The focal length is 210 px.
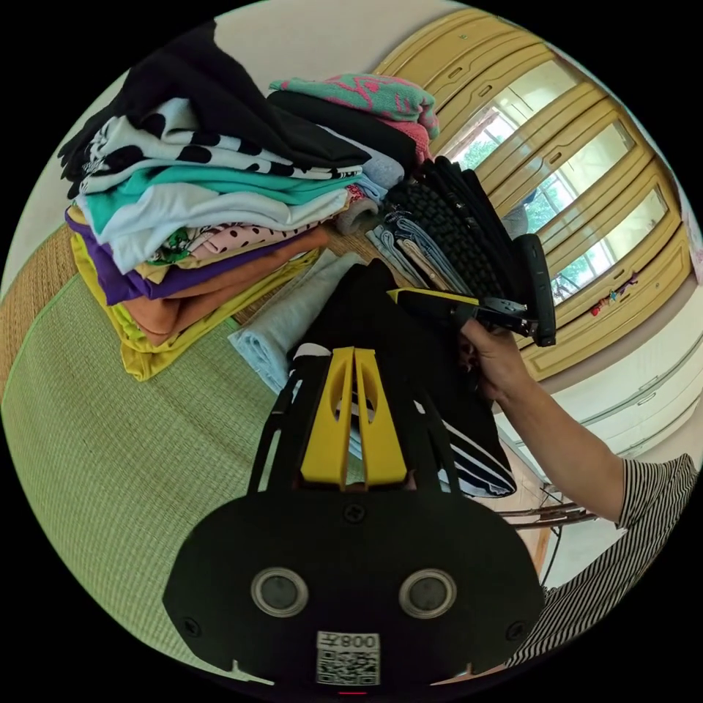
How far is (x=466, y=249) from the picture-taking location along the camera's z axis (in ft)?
1.454

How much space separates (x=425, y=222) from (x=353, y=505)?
0.593m

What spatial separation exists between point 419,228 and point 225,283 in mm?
493

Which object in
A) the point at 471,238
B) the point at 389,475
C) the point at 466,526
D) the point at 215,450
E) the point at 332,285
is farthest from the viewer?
the point at 471,238

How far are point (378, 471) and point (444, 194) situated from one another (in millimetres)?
594

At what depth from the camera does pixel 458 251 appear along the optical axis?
457 mm

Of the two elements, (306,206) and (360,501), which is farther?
(306,206)

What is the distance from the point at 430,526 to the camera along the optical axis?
4.3cm

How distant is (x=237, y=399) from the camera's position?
8.99 inches

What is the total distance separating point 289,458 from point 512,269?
627 millimetres

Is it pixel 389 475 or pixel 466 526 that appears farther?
pixel 389 475

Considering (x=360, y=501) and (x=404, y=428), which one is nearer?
(x=360, y=501)

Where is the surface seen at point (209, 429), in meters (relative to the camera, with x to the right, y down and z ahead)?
(-0.170, 0.083, 0.199)

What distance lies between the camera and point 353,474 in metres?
0.253

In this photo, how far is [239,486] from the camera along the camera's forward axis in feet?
0.617

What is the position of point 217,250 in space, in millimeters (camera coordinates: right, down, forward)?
(-108, -85, 127)

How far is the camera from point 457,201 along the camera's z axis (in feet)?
1.256

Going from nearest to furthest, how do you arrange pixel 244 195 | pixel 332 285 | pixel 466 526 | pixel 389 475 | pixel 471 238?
pixel 466 526
pixel 389 475
pixel 244 195
pixel 332 285
pixel 471 238

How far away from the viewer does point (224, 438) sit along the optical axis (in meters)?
0.203

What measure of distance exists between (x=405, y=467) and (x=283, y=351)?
0.619 feet

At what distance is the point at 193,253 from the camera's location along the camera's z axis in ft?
0.379

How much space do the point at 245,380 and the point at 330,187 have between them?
28.7cm

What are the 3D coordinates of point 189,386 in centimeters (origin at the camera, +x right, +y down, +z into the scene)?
(-20.3, 3.4, 20.4)
